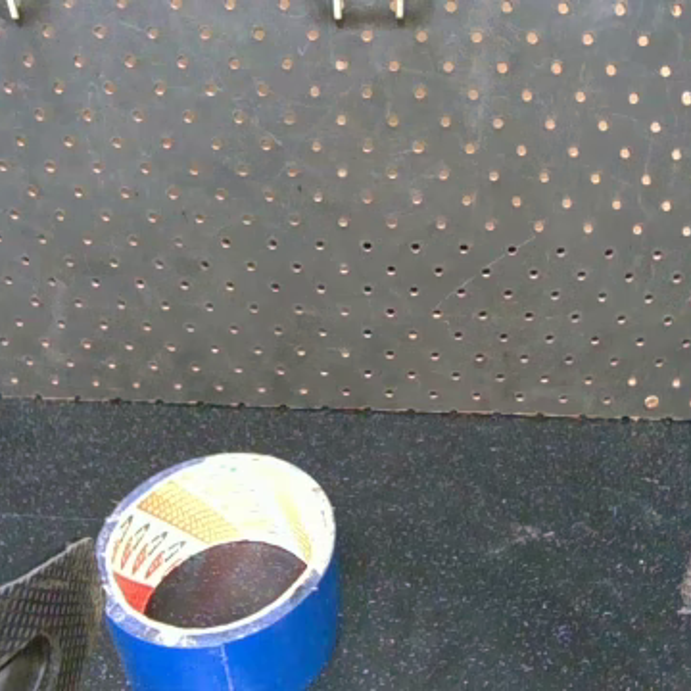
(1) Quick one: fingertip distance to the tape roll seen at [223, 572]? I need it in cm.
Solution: 20.7 centimetres
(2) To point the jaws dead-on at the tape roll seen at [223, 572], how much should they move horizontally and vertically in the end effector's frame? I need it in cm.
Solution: left by 7.8 centimetres, down by 14.5 centimetres
